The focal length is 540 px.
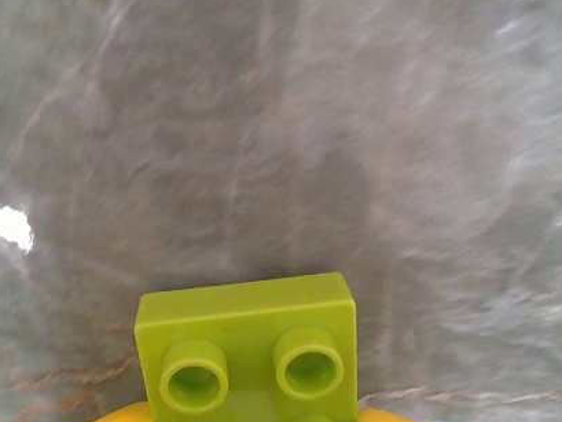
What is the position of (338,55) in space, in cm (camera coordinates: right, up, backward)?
(0.8, 2.2, -7.9)

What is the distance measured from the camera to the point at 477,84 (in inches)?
3.29

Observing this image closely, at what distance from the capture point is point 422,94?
8.3cm

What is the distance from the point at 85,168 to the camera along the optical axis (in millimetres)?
78

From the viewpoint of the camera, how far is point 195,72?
7.6 centimetres

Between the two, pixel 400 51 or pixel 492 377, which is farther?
pixel 492 377

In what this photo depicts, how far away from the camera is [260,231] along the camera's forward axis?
85 mm

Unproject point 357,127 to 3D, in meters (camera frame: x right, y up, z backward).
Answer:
(0.011, 0.012, -0.083)

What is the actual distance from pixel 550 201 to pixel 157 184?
64mm

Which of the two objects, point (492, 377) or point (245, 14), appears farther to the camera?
point (492, 377)

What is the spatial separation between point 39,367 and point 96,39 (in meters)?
0.053

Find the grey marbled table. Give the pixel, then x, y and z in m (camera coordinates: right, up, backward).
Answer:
[232, 85], at (-0.007, 0.018, -0.078)

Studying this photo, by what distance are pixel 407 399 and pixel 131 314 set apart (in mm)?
53

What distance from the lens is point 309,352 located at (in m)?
0.079

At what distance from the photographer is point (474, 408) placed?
10.3cm

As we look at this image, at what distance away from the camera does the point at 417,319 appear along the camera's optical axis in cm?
9.5
